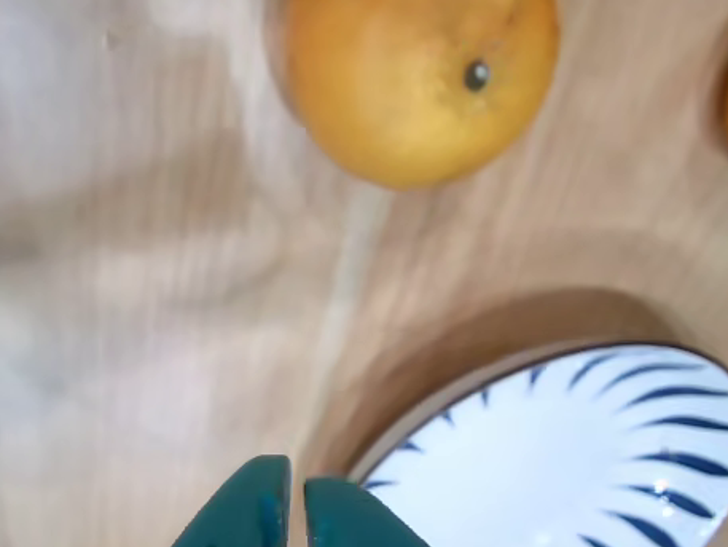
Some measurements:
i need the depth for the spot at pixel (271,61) 0.158 metres
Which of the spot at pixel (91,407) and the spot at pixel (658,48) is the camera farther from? the spot at pixel (658,48)
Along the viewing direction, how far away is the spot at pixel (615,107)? 0.215 metres
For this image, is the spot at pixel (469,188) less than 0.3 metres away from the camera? yes
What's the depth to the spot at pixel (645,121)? 0.223 metres
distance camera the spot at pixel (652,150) 0.230 metres
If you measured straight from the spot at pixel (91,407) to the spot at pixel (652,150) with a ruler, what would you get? 0.220 metres
